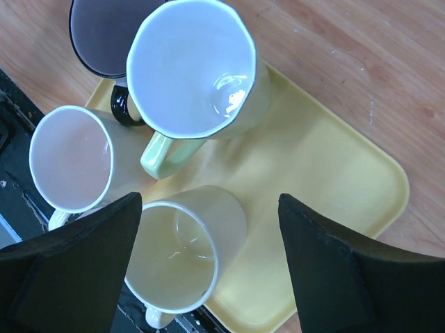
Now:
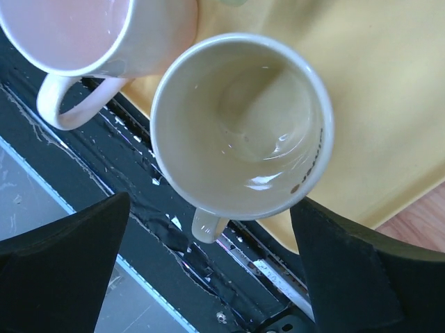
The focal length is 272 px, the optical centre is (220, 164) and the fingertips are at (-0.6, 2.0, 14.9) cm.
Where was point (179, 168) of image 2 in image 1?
[137, 275]
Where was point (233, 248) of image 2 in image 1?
[193, 330]
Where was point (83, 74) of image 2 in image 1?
[83, 211]
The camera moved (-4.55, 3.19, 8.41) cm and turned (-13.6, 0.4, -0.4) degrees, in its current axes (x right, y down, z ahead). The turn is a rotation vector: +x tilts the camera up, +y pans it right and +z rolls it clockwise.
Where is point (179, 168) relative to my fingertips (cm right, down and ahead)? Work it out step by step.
Match in image 1: (137, 275)
Lens distortion: small
Corrected for the turn = (137, 275) rotated by (13.6, -0.4, 0.4) degrees = (140, 205)
Shift in x = 140 − 179 = -39 px
Pixels from centre = 140 − 220 = -80 px
Depth = (focal length × move right − pixels from centre × move ahead) / shift = (272 × (-4.55) − (-80) × 8.41) / (-39) = (-1237.6 − (-672.8)) / (-39) = -564.8 / (-39) = 14.5 cm
Right of the camera = (x − centre x) × depth / focal length = (179 − 220) × 14.5 / 272 = -2.2 cm
Down from the camera = (y − centre y) × depth / focal length = (168 − 164) × 14.5 / 272 = 0.2 cm
From the fingertips = (right, down, depth) − fingertips = (-2.2, 0.2, 14.5) − (-0.6, 2.0, 14.9) = (-1.6, -1.8, -0.4) cm
If I closed now, would that point be between the fingertips? maybe
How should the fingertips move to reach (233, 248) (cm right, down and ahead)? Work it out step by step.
Match in image 1: (193, 330)
Lens distortion: small
Corrected for the turn = (193, 330) rotated by (13.6, -0.4, 0.4) degrees = (193, 251)
Shift in x = 193 − 233 = -40 px
Pixels from centre = 193 − 220 = -27 px
Depth = (focal length × move right − pixels from centre × move ahead) / shift = (272 × (-4.55) − (-27) × 8.41) / (-40) = (-1237.6 − (-227.07)) / (-40) = -1010.53 / (-40) = 25.3 cm
Right of the camera = (x − centre x) × depth / focal length = (233 − 220) × 25.3 / 272 = 1.2 cm
Down from the camera = (y − centre y) × depth / focal length = (248 − 164) × 25.3 / 272 = 7.8 cm
From the fingertips = (right, down, depth) − fingertips = (1.2, 7.8, 25.3) − (-0.6, 2.0, 14.9) = (1.8, 5.8, 10.4) cm
If I closed now, would that point be between the fingertips? no
